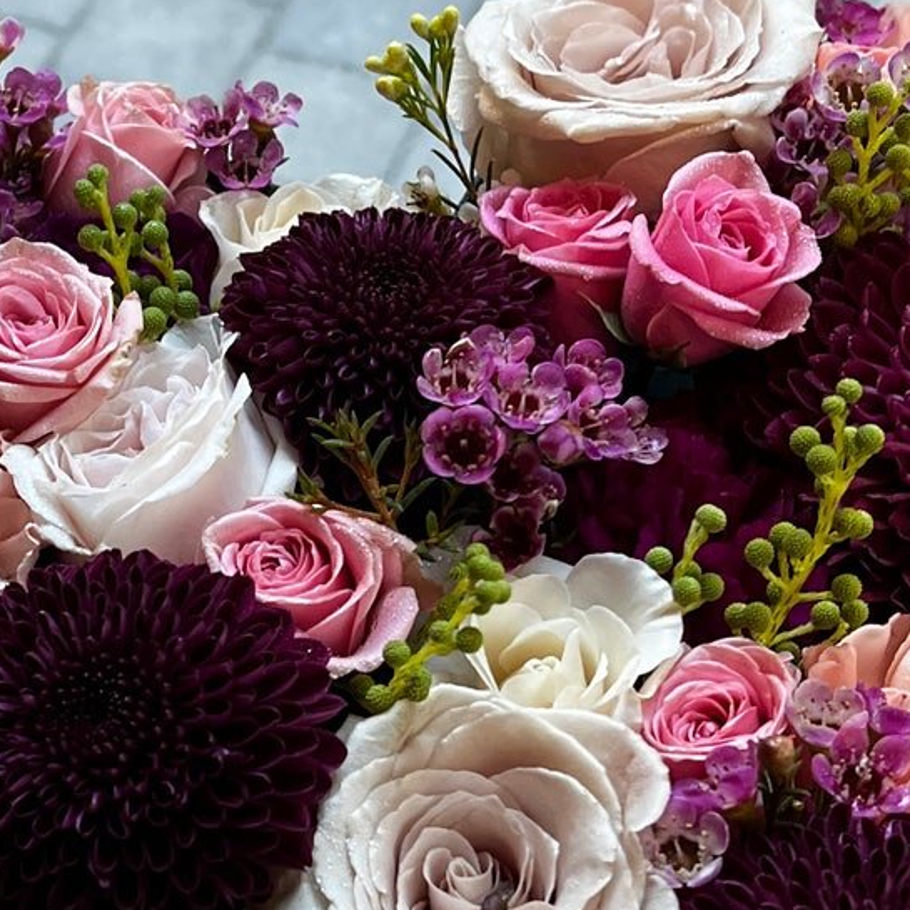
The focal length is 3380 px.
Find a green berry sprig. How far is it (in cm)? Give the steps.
Position in the image: (428, 94)
Edge pixels: (409, 25), (468, 206)
Size in pixels = √((468 - 409)² + (206 - 25)²) = 190 px
Physical size ≈ 4.4 cm
Distance = focal length · physical size / size in pixels = 3380 · 4.4 / 190 = 78.3 cm
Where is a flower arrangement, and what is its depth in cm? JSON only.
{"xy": [535, 556], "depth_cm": 68.9}
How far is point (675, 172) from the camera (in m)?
0.746
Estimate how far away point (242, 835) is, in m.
0.634
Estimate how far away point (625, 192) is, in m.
0.753
